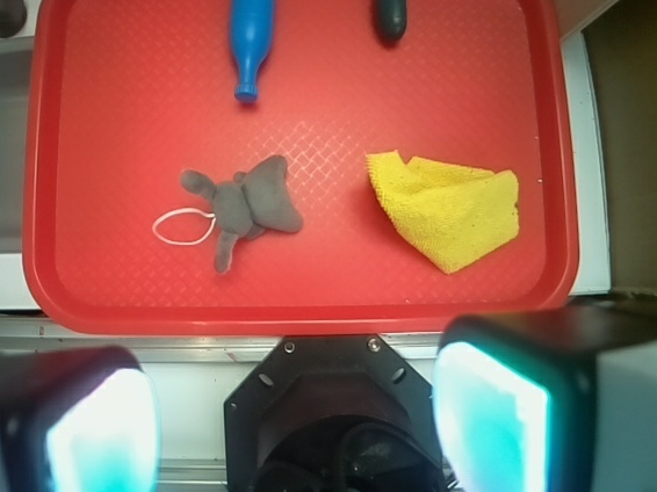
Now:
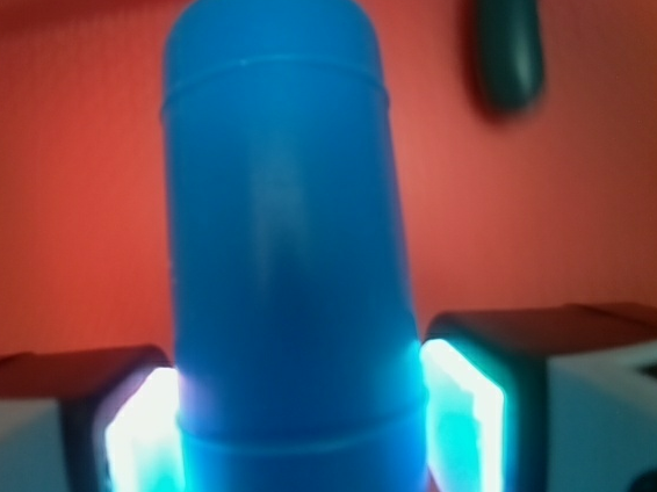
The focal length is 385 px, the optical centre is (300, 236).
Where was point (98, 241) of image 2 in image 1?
[166, 90]
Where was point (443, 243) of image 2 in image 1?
[357, 107]
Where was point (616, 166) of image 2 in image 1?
[453, 78]
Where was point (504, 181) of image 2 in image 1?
[391, 79]
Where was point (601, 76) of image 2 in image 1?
[447, 33]
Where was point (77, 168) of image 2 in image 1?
[161, 51]
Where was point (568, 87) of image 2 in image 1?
[427, 37]
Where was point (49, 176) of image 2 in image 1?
[144, 54]
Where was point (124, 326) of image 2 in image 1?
[174, 139]
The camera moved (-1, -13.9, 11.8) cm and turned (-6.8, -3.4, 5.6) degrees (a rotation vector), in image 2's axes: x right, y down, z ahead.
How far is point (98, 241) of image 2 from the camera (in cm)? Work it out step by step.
Same point in image 1: (166, 90)
Lens distortion: small
Corrected for the turn = (166, 90) rotated by (6.8, 3.4, -5.6) degrees = (169, 52)
Disparity in y = 52 - 241 = -189 px
Pixels from centre = 52 - 236 = -184 px
Depth = (focal length · move down - pixels from centre · move ahead) / disparity = (385 · (-13.9) - (-184) · 11.8) / (-189) = (-5351.5 - (-2171.2)) / (-189) = -3180.3 / (-189) = 16.8 cm
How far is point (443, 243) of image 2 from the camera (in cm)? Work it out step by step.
Same point in image 1: (357, 107)
Lens distortion: small
Corrected for the turn = (357, 107) rotated by (6.8, 3.4, -5.6) degrees = (368, 46)
Disparity in y = 46 - 243 = -197 px
Pixels from centre = 46 - 236 = -190 px
Depth = (focal length · move down - pixels from centre · move ahead) / disparity = (385 · (-13.9) - (-190) · 11.8) / (-197) = (-5351.5 - (-2242)) / (-197) = -3109.5 / (-197) = 15.8 cm
